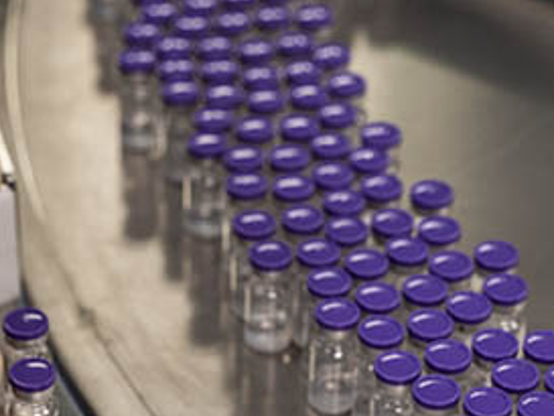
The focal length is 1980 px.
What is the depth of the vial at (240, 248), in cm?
72.5
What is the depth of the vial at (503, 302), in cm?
68.0
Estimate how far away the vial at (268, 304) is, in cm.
70.6
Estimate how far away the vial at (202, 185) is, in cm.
77.7
